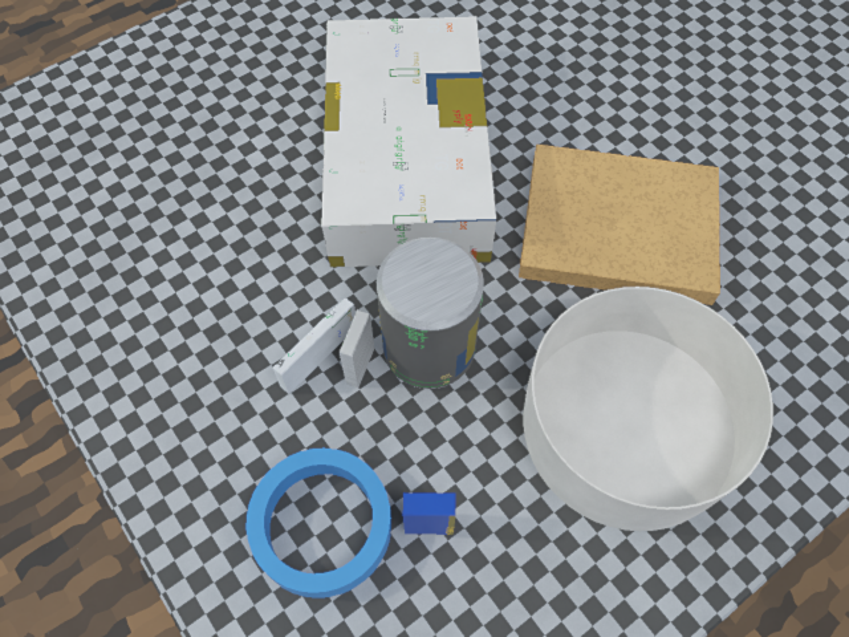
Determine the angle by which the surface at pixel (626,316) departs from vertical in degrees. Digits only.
2
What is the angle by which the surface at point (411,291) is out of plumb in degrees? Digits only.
90
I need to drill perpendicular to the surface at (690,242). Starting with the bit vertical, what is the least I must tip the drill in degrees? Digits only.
0
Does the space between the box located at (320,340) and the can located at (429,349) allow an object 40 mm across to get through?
no
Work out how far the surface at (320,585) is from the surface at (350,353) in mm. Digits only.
160
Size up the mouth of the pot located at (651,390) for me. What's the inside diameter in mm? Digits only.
162
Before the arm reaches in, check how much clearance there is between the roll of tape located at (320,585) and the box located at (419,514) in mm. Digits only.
10
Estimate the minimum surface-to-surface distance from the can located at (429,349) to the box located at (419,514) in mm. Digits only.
96
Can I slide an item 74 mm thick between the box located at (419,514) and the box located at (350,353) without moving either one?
yes
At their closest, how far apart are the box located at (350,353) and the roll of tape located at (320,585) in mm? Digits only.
59
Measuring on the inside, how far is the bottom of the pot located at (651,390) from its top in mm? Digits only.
66
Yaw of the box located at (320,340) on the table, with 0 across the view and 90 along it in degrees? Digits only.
49
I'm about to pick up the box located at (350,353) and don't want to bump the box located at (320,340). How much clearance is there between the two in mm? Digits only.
15
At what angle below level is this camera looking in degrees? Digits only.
62
